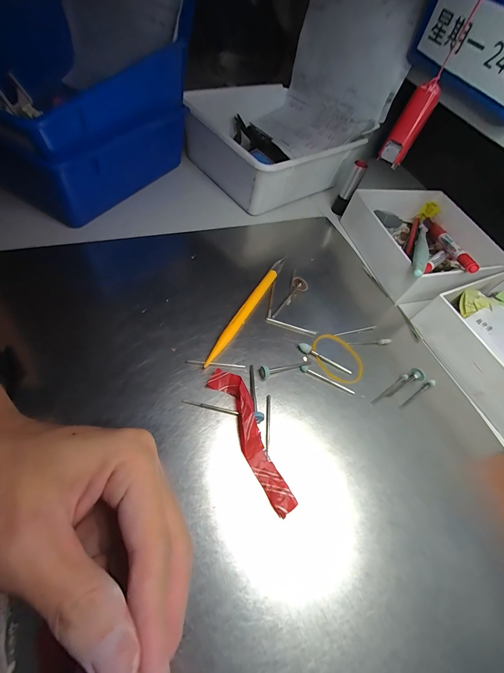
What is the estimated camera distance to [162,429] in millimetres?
185

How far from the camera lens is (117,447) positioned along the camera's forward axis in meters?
0.123

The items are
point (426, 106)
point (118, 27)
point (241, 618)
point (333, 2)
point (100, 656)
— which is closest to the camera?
point (100, 656)

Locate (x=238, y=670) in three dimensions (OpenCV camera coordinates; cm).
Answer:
(-0.6, 15.4, 13.5)

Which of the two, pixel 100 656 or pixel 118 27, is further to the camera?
pixel 118 27

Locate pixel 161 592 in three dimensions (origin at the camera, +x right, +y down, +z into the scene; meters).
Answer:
(-0.033, 0.092, 0.105)

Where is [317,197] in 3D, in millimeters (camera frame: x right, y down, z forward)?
(85, -180, 378)

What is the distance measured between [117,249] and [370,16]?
13.87 inches

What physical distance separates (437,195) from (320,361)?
0.293m

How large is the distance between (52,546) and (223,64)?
77.0 cm

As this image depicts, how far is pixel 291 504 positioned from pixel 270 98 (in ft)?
1.530

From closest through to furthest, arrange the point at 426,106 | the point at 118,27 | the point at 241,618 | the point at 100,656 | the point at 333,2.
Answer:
the point at 100,656
the point at 241,618
the point at 426,106
the point at 118,27
the point at 333,2

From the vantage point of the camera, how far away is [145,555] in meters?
0.108

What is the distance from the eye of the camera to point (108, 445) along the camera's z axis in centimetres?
12.3

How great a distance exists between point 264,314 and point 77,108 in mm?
196

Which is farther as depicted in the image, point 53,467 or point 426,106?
point 426,106

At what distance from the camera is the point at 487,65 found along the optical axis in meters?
0.220

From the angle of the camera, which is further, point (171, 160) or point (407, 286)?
point (171, 160)

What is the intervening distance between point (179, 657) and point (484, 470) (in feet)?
0.923

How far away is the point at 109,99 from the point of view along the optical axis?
0.206m

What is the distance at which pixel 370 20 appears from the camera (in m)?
0.301

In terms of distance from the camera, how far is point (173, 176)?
1.167ft

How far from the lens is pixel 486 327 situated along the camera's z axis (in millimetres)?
240
